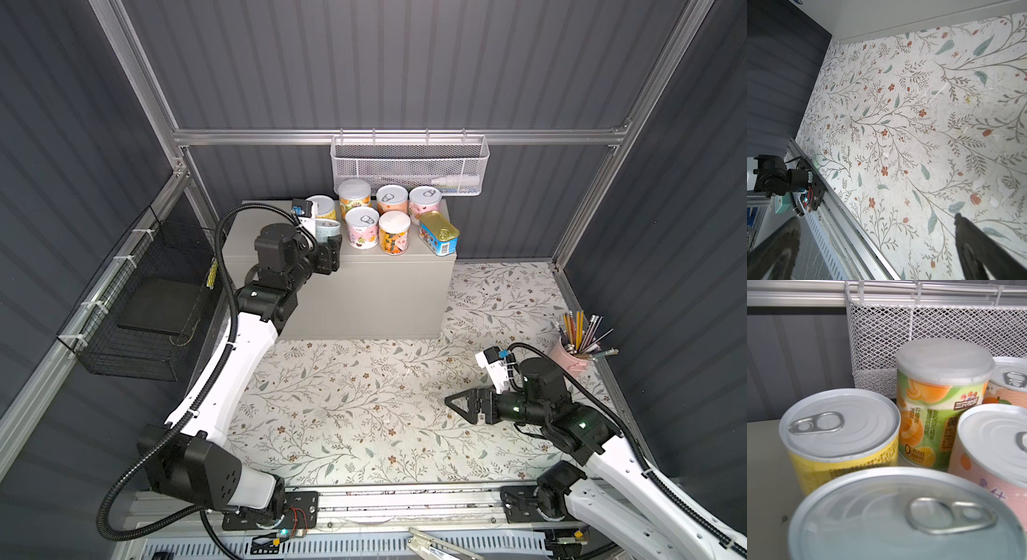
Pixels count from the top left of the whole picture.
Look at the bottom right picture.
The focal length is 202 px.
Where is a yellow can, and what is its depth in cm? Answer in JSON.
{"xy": [839, 435], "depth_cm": 12.1}
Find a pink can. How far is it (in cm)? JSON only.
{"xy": [1022, 460], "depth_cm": 10.8}
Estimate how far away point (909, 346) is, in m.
0.158
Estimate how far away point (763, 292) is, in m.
0.263
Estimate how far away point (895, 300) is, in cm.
30.2
